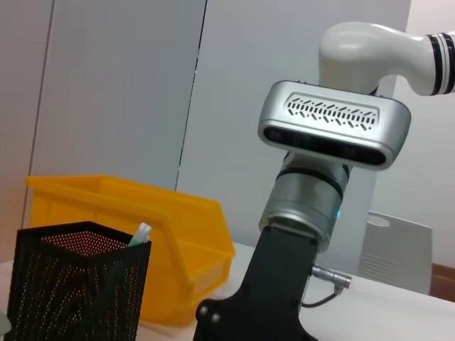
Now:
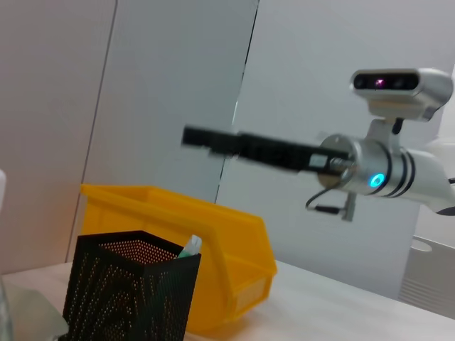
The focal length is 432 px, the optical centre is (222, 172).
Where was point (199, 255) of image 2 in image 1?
[149, 242]
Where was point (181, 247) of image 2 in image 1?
[131, 236]
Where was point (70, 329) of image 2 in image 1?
[16, 326]
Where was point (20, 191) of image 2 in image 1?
out of view
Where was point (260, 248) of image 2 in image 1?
[217, 232]
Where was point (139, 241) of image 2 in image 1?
[87, 232]
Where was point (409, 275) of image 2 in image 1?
[368, 250]
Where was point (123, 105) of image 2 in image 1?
[69, 92]
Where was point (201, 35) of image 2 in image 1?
[150, 17]
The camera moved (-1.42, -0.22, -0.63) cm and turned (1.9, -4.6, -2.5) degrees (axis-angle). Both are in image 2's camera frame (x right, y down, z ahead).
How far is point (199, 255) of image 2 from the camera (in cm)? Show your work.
In image 1: (149, 242)
Lens distortion: small
With the camera's turn undone = (149, 242) rotated by (-1.9, 4.6, 2.5) degrees = (181, 253)
Parallax in x = 181 - 199 = -18 px
Pixels from centre = 181 - 222 = -41 px
Depth = (focal length · move right - pixels from centre · move ahead) / parallax = (432 · (-1.42) - (-41) · (-0.63)) / (-18) = (-613.44 - 25.83) / (-18) = -639.27 / (-18) = 35.5 cm
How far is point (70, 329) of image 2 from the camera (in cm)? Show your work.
In image 1: (16, 326)
Lens distortion: small
With the camera's turn undone = (16, 326) rotated by (-1.9, 4.6, 2.5) degrees = (48, 328)
Parallax in x = 48 - 70 = -22 px
Pixels from centre = 48 - 222 = -174 px
Depth = (focal length · move right - pixels from centre · move ahead) / parallax = (432 · (-1.42) - (-174) · (-0.63)) / (-22) = (-613.44 - 109.62) / (-22) = -723.06 / (-22) = 32.9 cm
